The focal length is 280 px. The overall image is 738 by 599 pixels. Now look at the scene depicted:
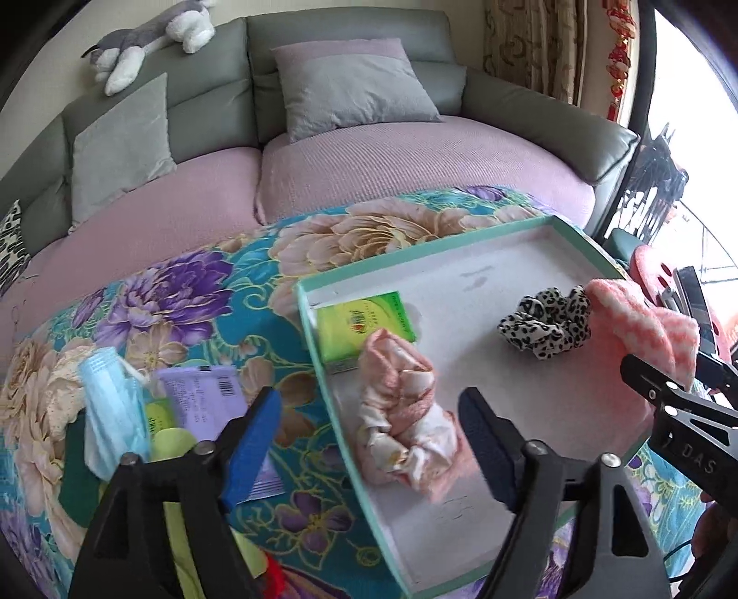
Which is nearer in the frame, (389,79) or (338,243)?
(338,243)

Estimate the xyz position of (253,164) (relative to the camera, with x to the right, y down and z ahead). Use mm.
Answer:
(-286, -383, 594)

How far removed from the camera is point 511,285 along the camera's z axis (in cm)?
23.5

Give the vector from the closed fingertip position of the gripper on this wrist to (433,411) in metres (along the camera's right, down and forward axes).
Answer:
(0.038, 0.018, 0.021)

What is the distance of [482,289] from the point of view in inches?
9.25

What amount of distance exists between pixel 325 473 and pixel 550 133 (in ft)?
2.979

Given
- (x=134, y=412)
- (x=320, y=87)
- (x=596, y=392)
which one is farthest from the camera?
(x=320, y=87)

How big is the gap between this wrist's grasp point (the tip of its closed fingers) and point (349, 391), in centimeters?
6.1

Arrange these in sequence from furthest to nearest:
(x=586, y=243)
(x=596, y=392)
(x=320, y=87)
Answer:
(x=320, y=87) > (x=586, y=243) > (x=596, y=392)

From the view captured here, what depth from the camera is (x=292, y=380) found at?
0.197m

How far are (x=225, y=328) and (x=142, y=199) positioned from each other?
510mm

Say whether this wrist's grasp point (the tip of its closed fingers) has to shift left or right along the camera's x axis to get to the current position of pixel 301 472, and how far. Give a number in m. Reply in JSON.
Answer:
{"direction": "left", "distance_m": 0.042}

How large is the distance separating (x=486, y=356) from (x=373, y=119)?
2.135 ft

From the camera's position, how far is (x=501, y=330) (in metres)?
0.181

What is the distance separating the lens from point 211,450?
0.233ft

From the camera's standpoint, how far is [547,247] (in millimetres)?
265

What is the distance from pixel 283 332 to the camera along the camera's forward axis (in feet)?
0.735

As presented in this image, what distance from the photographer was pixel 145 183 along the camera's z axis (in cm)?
50.0

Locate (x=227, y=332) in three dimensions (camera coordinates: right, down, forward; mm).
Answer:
(-122, 13, 225)

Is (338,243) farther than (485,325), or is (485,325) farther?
(338,243)

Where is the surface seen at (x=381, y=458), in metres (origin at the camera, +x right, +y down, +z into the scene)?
(0.007, 0.076, 0.139)

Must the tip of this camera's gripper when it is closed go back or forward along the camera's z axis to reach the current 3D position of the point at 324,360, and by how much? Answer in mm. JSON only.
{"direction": "forward", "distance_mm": 51}

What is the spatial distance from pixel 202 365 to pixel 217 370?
0.032 metres

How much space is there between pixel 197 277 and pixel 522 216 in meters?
0.402

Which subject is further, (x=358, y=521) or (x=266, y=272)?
(x=266, y=272)

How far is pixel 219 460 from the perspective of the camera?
0.068 m

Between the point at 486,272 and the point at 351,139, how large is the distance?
452mm
